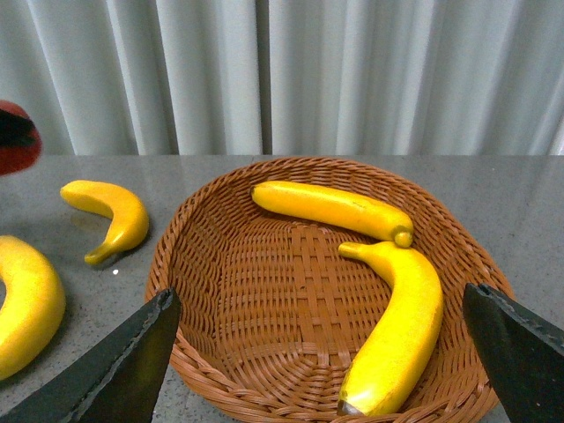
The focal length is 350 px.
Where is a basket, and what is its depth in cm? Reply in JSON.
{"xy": [280, 312], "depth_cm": 29.2}
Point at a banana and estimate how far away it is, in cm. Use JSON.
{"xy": [104, 198], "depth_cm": 42.1}
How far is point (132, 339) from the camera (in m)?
0.075
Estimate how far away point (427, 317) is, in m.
0.238
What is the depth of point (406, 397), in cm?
20.2
